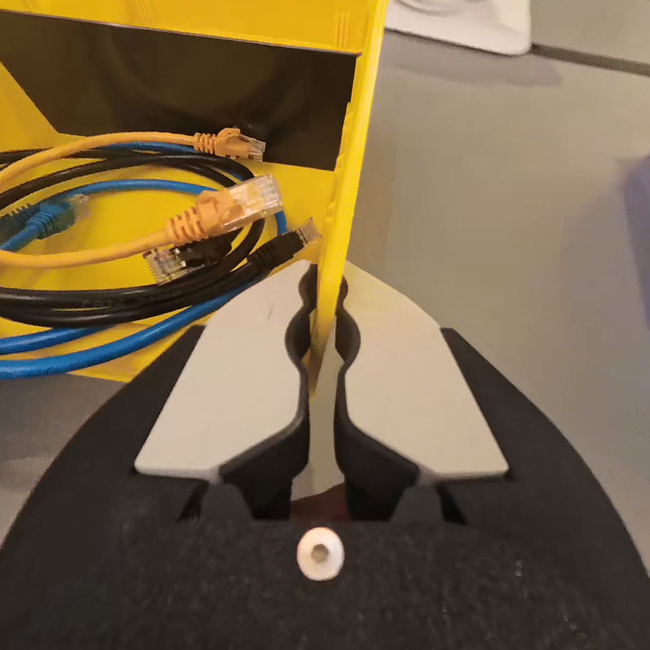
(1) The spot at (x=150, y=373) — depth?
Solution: About 8 cm.
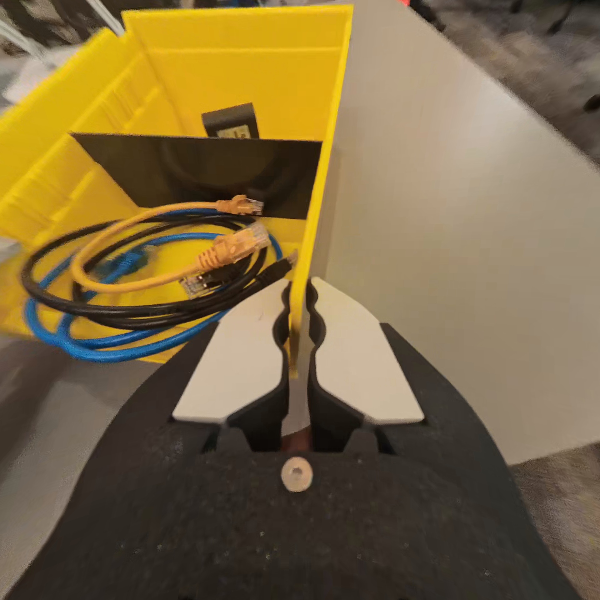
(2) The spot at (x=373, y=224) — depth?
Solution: About 24 cm.
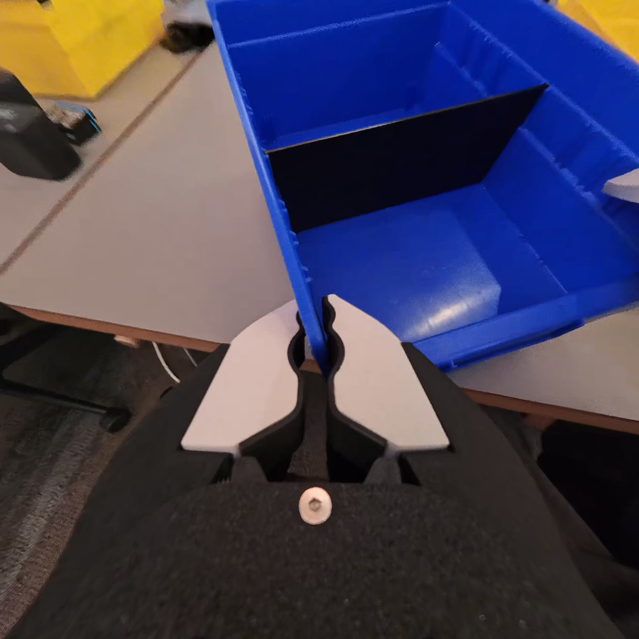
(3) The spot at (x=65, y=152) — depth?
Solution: About 32 cm.
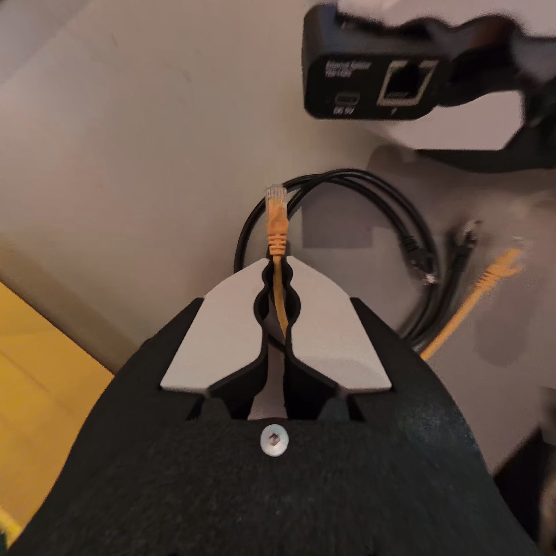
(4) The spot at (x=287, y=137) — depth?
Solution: About 19 cm.
